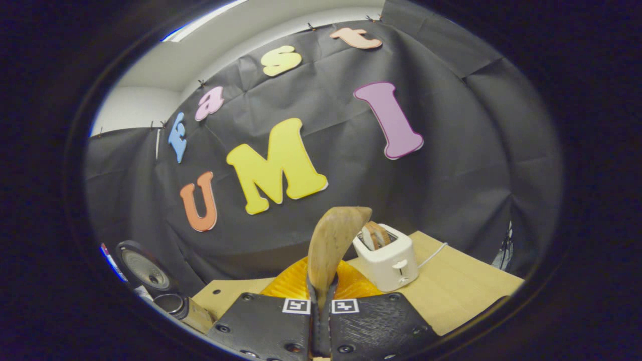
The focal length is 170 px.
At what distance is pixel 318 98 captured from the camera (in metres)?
0.52

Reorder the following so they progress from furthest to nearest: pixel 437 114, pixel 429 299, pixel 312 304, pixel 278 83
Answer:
pixel 278 83 > pixel 437 114 > pixel 429 299 > pixel 312 304

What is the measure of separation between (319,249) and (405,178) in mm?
520

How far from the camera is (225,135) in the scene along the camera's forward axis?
62.2 cm

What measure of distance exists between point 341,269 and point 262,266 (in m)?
0.69

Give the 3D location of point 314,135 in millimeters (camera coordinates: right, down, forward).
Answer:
(-14, -238, 538)

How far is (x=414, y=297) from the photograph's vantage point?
290 millimetres

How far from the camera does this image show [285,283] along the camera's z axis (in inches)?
3.57

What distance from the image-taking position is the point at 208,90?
24.94 inches

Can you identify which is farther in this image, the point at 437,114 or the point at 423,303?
the point at 437,114

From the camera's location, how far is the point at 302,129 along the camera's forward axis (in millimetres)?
545

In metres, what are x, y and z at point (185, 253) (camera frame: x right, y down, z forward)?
(-0.929, 0.459, 0.788)

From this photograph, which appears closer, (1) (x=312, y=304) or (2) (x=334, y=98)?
(1) (x=312, y=304)

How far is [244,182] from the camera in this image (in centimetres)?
62.1

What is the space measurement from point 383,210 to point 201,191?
0.84m

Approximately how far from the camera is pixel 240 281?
691 millimetres

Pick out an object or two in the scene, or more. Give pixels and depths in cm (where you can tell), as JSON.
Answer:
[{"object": "wooden table", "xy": [466, 296]}, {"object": "wooden spoon", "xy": [331, 250], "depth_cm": 8.8}]

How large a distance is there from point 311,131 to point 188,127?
815 millimetres
